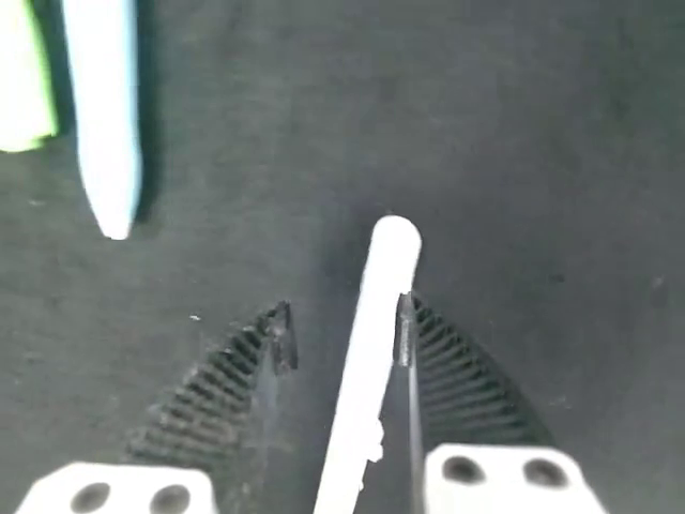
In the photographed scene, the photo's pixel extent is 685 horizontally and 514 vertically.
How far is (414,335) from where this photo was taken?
11.2 cm

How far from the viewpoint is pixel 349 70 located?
0.116 m

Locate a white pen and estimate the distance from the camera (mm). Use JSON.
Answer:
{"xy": [376, 311], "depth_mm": 141}

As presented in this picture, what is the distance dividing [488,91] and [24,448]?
0.172 meters

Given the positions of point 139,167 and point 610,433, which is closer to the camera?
point 139,167

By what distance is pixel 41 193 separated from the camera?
0.406 feet

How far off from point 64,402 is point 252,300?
0.066 metres

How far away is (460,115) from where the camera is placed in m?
0.121

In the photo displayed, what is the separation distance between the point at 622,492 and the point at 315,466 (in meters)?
0.111

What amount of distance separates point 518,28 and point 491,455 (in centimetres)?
9.4

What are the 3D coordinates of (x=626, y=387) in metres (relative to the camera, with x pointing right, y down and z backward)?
(0.093, 0.043, -0.155)

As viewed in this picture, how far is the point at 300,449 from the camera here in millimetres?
158

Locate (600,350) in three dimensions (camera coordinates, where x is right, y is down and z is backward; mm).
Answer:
(81, 30, -150)

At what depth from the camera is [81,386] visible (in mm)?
145

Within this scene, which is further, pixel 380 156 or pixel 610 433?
pixel 610 433

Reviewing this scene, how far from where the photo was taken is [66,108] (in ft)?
0.384

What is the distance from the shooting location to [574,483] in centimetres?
7.4

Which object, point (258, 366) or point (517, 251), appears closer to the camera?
point (258, 366)
